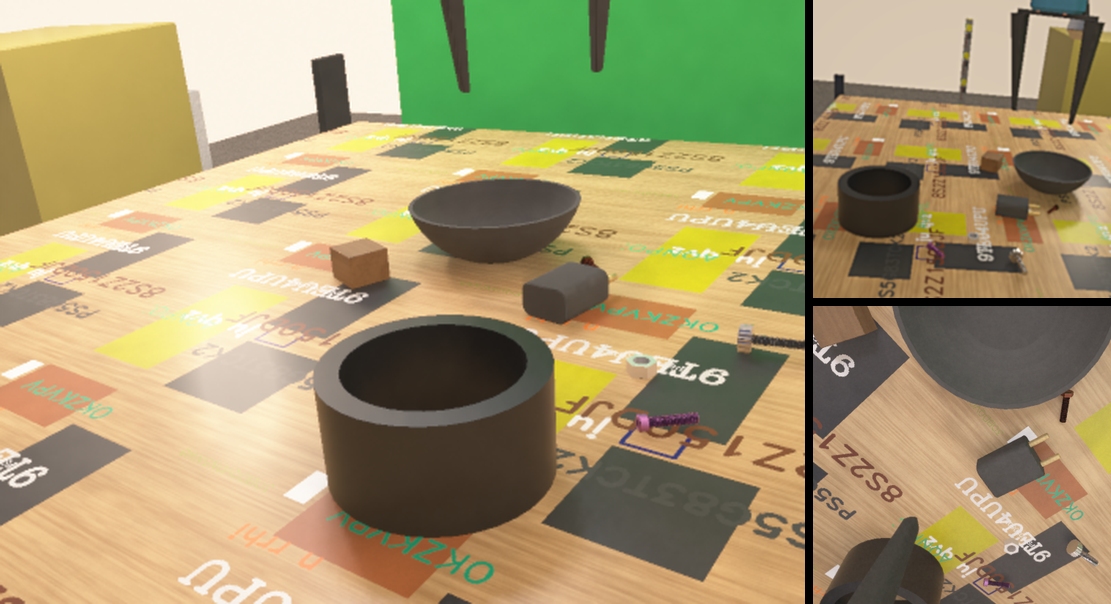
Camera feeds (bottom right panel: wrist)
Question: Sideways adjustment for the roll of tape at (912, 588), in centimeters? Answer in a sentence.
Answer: The arm's lateral step to align the jaws with the roll of tape at (912, 588) is 8.1 cm to the left.

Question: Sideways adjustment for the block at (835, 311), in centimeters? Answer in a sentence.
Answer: The arm's lateral step to align the jaws with the block at (835, 311) is 9.9 cm to the left.

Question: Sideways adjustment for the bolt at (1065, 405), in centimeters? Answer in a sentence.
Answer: The arm's lateral step to align the jaws with the bolt at (1065, 405) is 3.6 cm to the right.

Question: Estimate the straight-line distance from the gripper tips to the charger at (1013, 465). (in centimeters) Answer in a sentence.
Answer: The distance from the fingertips to the charger at (1013, 465) is 11.0 cm.

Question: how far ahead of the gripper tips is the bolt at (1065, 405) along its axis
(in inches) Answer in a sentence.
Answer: In the gripper's forward direction, the gap from the tips to the bolt at (1065, 405) measures 4.7 in.

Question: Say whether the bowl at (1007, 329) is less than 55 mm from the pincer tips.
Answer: no

